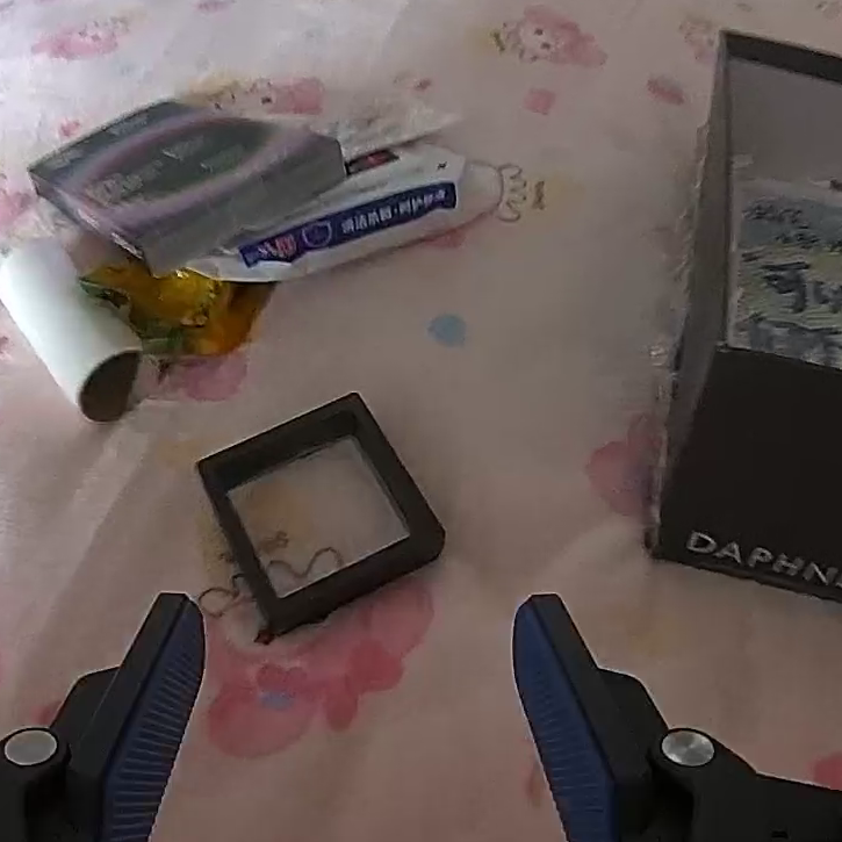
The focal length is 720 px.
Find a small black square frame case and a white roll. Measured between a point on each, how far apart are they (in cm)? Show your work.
Small black square frame case: at (337, 422), depth ≈ 27.7 cm
White roll: at (91, 354), depth ≈ 28.8 cm
Difference across the image ≈ 10.9 cm
Depth difference = 28.8 - 27.7 = 1.1 cm
Straight-line distance = √(difference across the image² + depth difference²) = √(10.9² + 1.1²) = 11.0 cm
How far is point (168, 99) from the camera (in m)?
0.440
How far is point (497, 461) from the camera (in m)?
0.270
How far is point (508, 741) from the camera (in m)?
0.209
